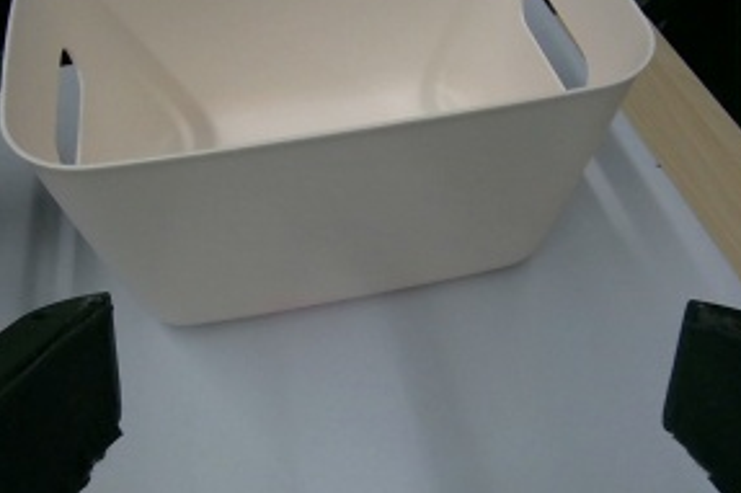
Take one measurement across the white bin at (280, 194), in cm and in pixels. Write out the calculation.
Physical size ≈ 23.8 cm
Edge pixels: (11, 143), (597, 143)
Size in the image = 597 − 11 = 586 px
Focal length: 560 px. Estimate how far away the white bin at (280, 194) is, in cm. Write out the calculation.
Depth = focal length × physical size ÷ size in the image = 560 × 23.8 ÷ 586 = 22.7 cm
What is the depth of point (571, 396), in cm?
30.0
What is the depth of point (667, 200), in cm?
36.8
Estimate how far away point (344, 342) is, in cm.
31.8
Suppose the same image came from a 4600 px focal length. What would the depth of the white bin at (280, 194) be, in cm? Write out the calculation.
Depth = focal length × physical size ÷ size in the image = 4600 × 23.8 ÷ 586 = 186.8 cm
